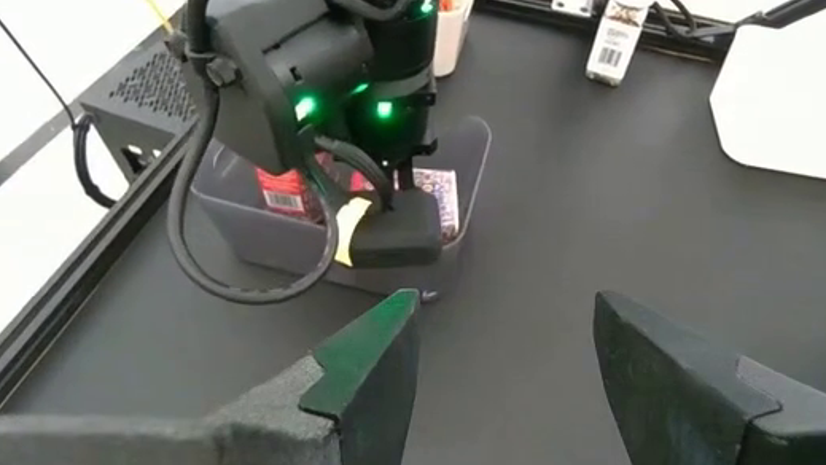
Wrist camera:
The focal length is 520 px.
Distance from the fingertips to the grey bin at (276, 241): 29.8 cm.
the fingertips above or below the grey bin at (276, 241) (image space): Below.
